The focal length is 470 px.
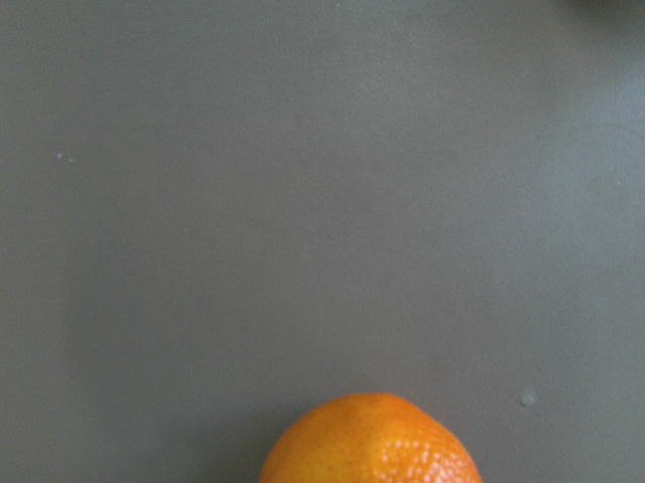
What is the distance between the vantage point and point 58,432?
0.18 m

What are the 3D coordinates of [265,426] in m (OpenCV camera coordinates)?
(-0.022, 0.071, 0.176)

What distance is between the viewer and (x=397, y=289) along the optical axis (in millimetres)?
182

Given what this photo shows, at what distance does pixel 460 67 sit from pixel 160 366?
0.17 metres

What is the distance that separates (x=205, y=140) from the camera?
0.616 feet

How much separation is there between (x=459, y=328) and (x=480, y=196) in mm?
53

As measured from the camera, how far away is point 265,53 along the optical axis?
191mm

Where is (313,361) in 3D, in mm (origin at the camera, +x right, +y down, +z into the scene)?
(-4, 47, 179)

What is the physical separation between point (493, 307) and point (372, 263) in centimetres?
5.0

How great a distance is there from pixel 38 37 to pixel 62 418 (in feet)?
0.51

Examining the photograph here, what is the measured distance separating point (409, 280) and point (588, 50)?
121 mm

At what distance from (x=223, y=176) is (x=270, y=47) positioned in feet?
0.19

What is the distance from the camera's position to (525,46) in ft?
0.63

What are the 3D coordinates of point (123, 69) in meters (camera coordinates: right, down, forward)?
(-0.082, -0.070, 0.191)

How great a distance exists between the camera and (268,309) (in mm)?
181

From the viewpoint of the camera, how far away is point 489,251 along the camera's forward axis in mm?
183

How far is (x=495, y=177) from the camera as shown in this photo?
0.611ft

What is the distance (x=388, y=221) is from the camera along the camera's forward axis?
184 millimetres
